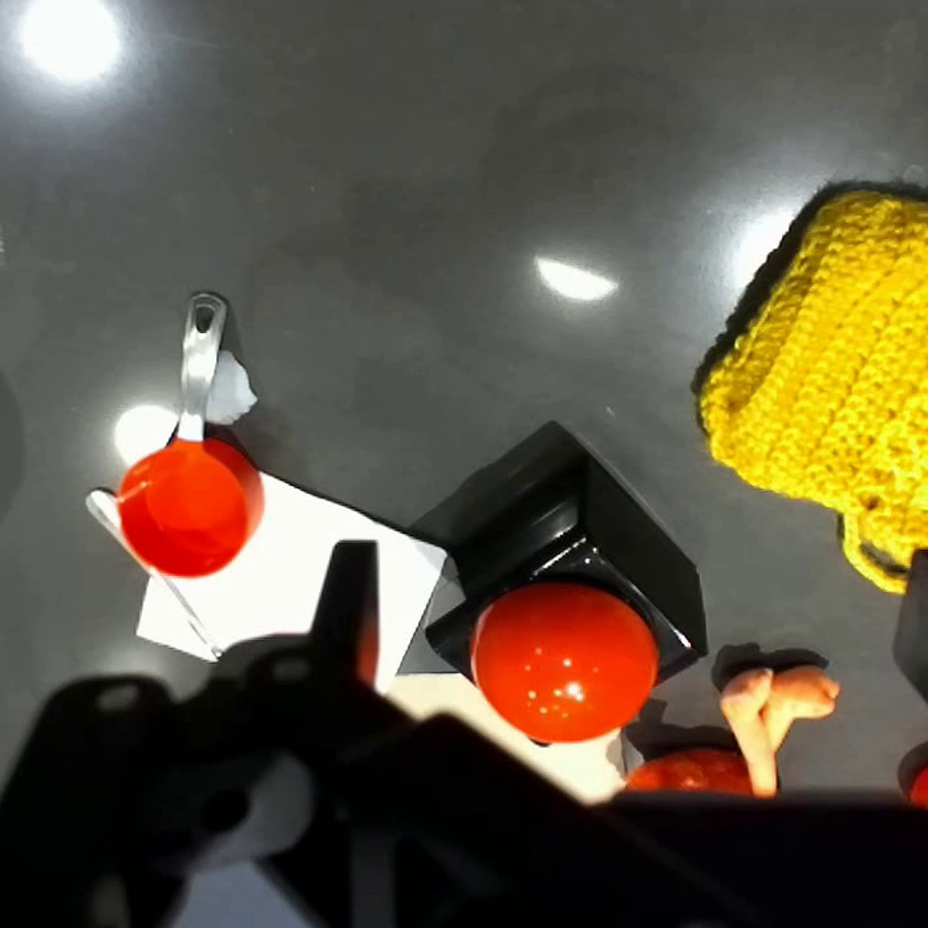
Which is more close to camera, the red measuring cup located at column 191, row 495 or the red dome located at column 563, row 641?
The red dome.

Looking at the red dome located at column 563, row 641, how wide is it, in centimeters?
Roughly 8.6 centimeters.

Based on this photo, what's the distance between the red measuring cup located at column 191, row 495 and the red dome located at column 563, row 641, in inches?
Roughly 8.7 inches.

